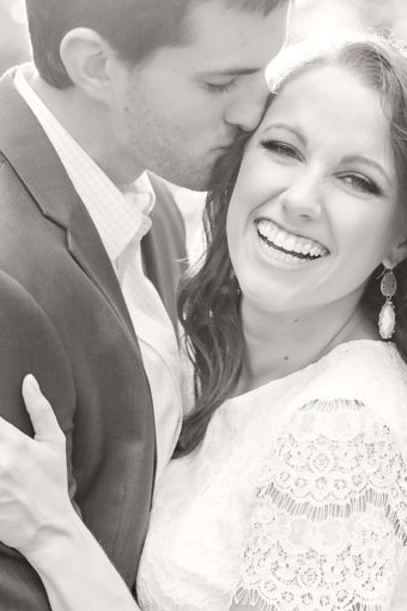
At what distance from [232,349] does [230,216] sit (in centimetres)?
29

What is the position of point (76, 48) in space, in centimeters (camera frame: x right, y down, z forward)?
(-24, -49, 257)

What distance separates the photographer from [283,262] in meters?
2.51

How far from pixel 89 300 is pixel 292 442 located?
43 cm

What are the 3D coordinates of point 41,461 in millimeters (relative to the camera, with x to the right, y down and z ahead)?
(-264, 254, 2161)

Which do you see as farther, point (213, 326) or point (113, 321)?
point (213, 326)

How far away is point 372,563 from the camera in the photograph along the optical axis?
2.22 meters

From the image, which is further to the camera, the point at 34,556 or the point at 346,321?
the point at 346,321

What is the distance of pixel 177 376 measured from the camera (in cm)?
276

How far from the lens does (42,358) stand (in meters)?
2.20

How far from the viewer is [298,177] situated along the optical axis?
2.50m

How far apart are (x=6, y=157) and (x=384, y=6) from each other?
200 inches

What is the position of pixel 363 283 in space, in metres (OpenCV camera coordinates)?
(0.31, -0.04, 2.63)

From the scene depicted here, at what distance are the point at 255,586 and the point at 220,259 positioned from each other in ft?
2.85

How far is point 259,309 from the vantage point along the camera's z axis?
8.95 feet

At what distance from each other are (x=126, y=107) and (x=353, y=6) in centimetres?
488

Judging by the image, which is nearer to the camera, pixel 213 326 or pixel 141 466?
pixel 141 466

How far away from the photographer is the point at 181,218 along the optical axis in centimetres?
322

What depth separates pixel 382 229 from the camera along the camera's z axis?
2.52 meters

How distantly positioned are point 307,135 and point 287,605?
87cm

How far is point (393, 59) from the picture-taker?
2.51 meters
